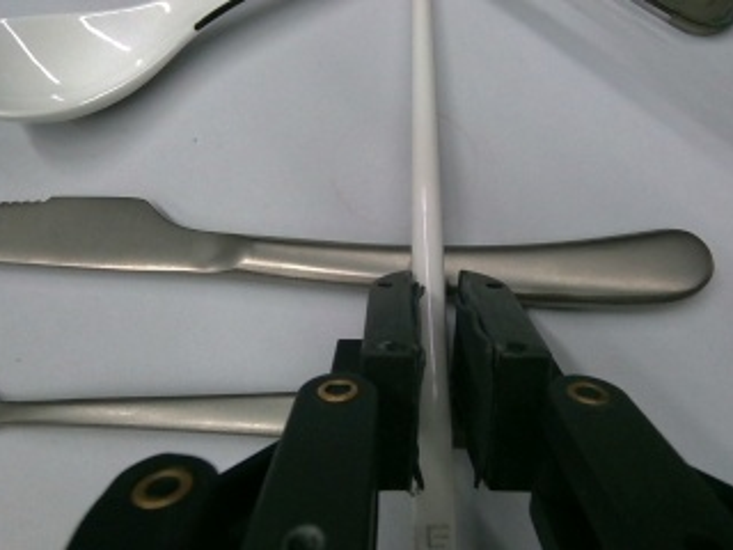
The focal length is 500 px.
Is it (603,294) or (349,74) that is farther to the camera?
(349,74)

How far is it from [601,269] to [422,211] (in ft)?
0.141

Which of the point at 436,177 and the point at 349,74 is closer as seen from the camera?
the point at 436,177

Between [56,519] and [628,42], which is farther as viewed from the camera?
[628,42]

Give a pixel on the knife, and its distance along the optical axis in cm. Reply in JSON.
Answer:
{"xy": [127, 244], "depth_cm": 12.6}

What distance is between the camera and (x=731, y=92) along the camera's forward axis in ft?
0.428

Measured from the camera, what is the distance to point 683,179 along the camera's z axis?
0.121 meters

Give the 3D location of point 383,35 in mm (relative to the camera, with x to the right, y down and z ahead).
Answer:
(5, -73, 152)

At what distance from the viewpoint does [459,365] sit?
8.4 centimetres

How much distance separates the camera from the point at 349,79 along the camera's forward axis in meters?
0.146

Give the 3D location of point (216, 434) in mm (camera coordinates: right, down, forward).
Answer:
(-32, 34, 107)

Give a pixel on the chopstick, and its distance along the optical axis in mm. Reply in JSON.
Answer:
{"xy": [424, 150], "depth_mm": 130}

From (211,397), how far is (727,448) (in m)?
0.107

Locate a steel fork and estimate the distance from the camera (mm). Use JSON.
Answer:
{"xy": [69, 413], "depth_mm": 111}

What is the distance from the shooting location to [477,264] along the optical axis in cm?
10.6

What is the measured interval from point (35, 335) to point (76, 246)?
0.077 ft

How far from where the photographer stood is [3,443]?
11.1 cm

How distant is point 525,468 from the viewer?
0.225 ft

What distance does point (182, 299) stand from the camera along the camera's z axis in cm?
12.1

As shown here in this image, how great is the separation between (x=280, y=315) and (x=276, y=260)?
0.014m
